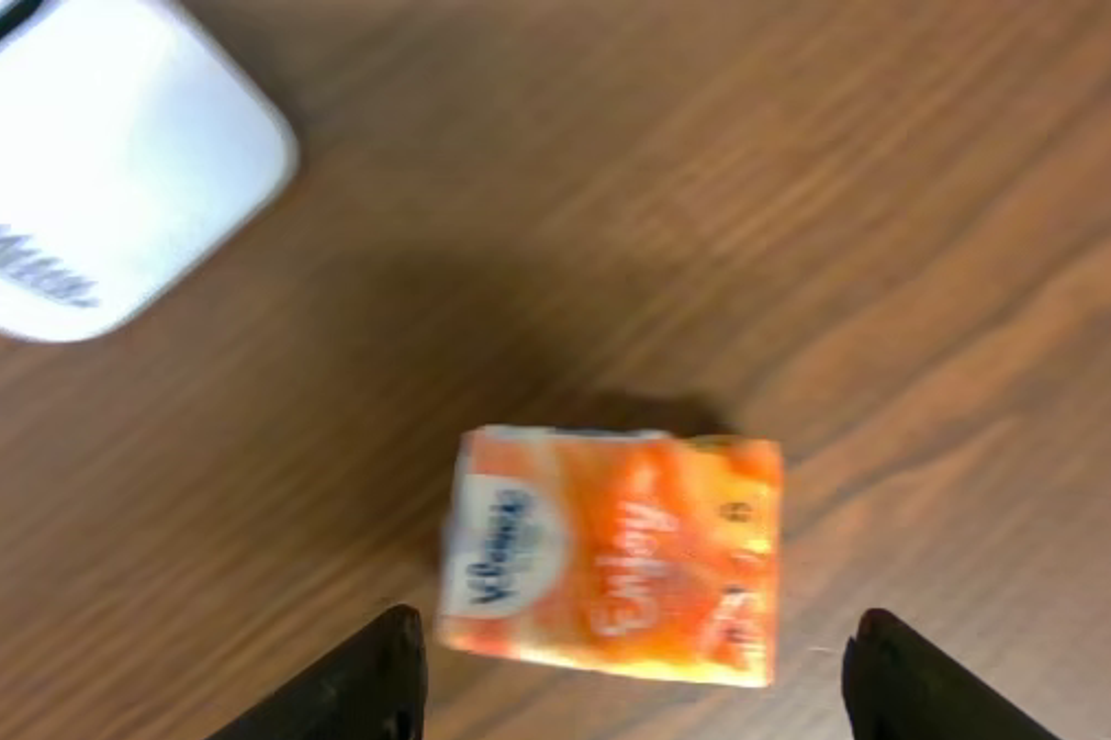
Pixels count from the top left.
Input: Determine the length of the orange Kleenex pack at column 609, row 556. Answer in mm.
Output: It's 73 millimetres long.
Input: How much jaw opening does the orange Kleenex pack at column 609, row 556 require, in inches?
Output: Around 2.0 inches across.
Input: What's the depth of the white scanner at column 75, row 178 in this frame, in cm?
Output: 15.4 centimetres, roughly.
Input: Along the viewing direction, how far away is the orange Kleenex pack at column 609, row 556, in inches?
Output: Looks like 6.0 inches.
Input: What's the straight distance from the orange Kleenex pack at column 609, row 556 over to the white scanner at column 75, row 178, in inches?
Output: My estimate is 5.6 inches.
